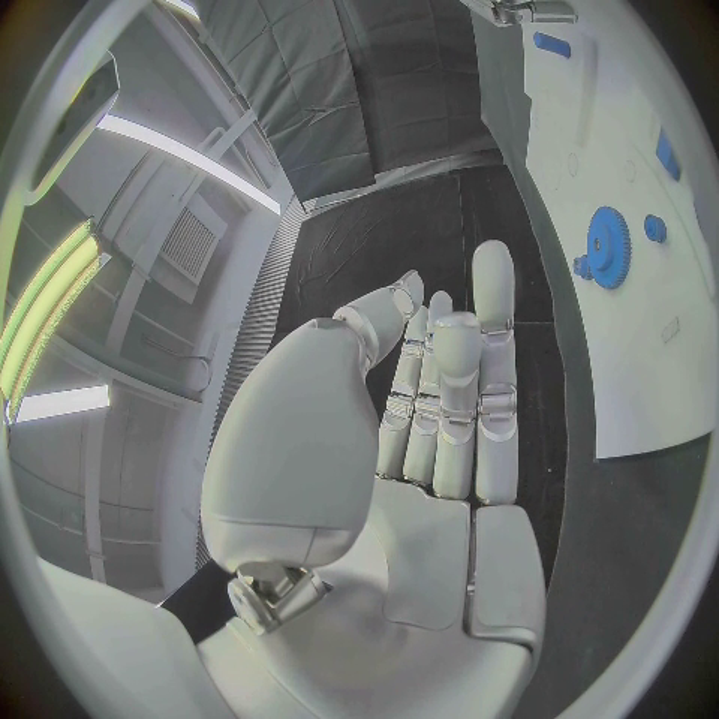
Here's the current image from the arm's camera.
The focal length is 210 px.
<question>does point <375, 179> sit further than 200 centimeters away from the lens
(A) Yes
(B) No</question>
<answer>B</answer>
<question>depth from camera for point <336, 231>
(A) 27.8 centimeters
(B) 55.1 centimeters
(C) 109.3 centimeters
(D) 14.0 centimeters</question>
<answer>C</answer>
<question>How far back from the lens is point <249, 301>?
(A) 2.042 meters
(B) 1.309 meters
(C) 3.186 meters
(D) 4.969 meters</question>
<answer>B</answer>
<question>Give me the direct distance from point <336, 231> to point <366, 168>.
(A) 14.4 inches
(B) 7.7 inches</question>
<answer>A</answer>
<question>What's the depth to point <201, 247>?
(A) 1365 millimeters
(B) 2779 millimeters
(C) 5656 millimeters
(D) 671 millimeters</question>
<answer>A</answer>
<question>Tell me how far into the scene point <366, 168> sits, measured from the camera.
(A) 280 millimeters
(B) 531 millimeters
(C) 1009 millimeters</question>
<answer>C</answer>
